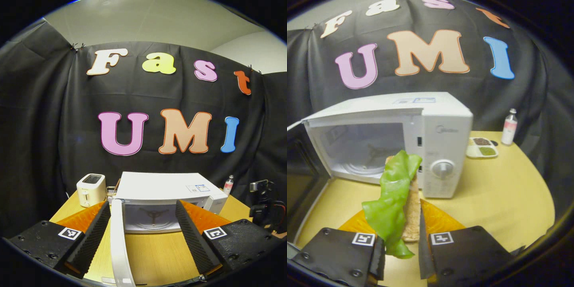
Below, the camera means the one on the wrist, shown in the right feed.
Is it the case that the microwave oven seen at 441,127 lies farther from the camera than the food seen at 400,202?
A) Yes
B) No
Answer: A
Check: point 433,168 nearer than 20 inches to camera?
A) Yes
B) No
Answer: A
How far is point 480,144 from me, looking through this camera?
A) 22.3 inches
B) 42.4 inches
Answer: A
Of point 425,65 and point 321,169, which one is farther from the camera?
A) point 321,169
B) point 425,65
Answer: B
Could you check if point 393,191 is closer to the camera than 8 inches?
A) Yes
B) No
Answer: A
